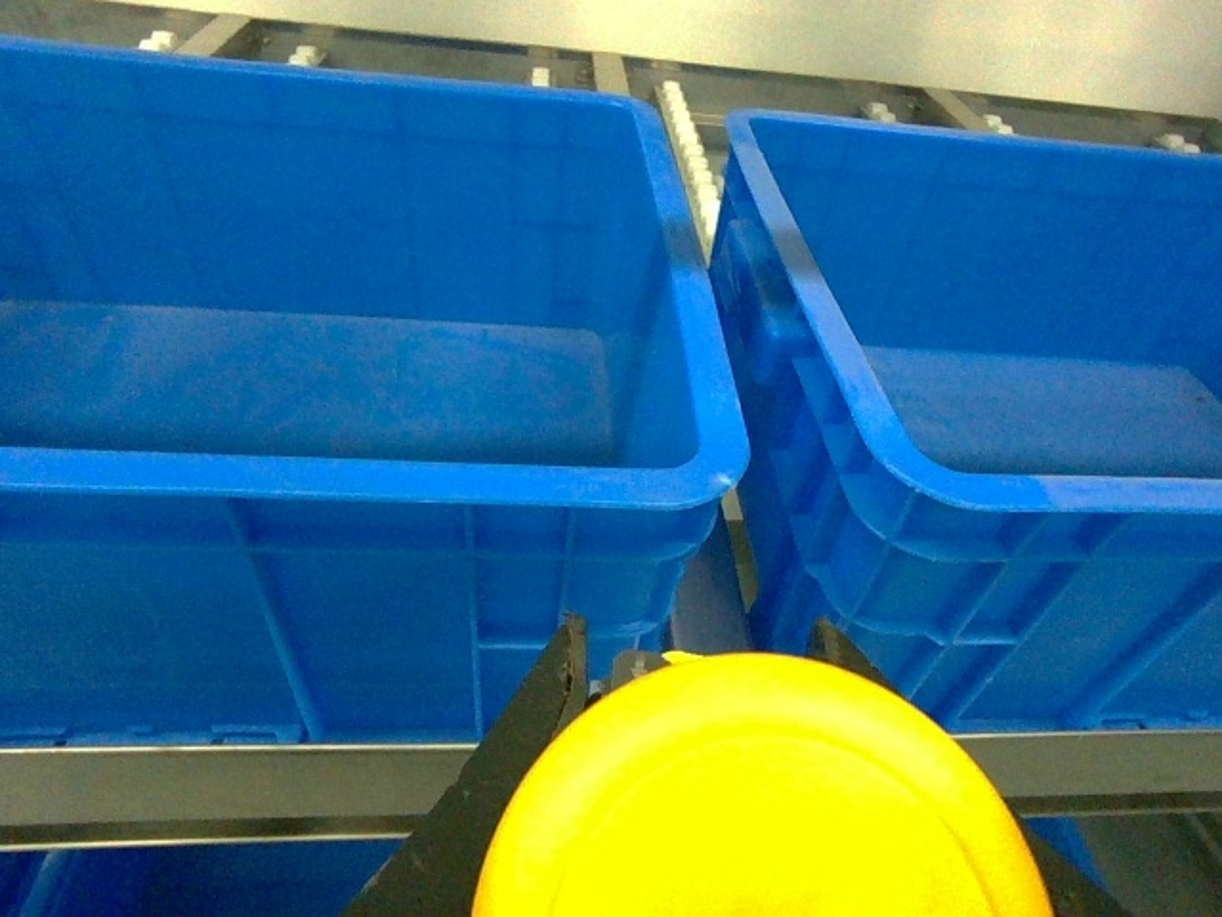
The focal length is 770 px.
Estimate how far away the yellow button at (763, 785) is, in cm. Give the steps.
Physical size ≈ 4.4 cm
Edge pixels: (522, 785), (991, 785)
Apparent size = 991 − 522 = 469 px
Distance = focal length × physical size ÷ apparent size = 770 × 4.4 ÷ 469 = 7.2 cm
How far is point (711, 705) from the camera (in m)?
0.076
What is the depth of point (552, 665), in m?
0.085
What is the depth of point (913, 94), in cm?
102.7
